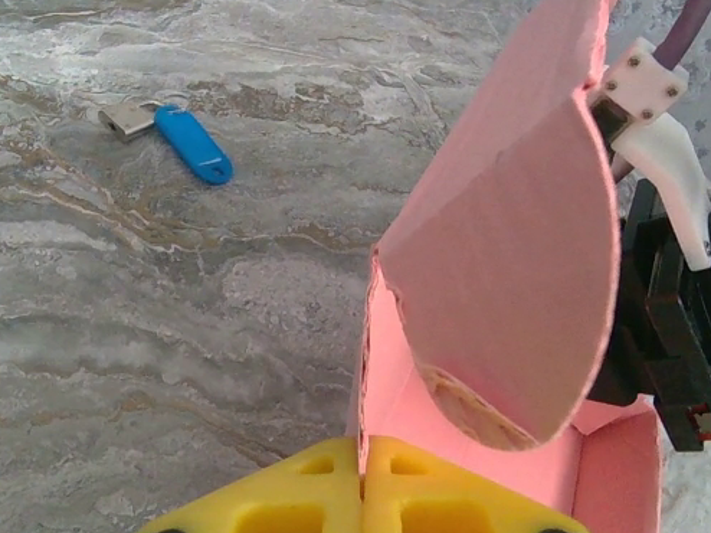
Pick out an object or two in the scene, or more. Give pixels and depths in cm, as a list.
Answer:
- blue tag (193,146): 26.8 cm

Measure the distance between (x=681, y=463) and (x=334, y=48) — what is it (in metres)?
0.333

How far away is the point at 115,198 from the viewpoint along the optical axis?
23.8cm

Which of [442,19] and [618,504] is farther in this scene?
[442,19]

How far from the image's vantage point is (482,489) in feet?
0.236

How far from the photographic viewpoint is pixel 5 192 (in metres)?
0.216

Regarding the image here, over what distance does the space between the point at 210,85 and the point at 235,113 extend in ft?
0.073

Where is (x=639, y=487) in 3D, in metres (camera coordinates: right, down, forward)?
(0.114, 0.089, 0.227)

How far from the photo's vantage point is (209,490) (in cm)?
18.8

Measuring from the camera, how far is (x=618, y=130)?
0.177 meters

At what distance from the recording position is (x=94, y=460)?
17.7 cm

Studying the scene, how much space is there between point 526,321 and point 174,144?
23.2 centimetres

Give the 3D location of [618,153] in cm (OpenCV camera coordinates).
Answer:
(8.5, -3.7, 18.2)

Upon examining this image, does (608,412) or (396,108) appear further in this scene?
(396,108)

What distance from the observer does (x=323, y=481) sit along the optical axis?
7.5 centimetres

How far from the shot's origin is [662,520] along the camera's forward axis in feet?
0.899

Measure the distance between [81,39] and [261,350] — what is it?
0.189 metres

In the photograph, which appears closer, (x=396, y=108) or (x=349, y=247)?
(x=349, y=247)
